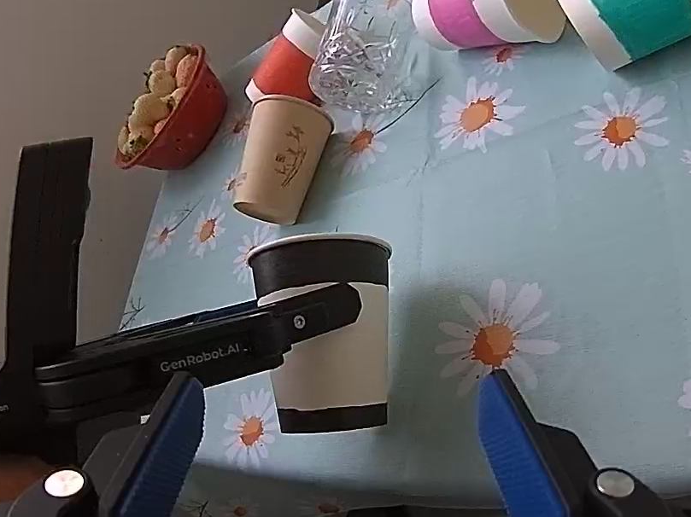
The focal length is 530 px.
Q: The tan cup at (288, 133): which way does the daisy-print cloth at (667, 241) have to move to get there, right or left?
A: left
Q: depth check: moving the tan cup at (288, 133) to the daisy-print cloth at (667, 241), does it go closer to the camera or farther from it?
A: closer
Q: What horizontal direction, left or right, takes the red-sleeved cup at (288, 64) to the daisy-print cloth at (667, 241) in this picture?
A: right
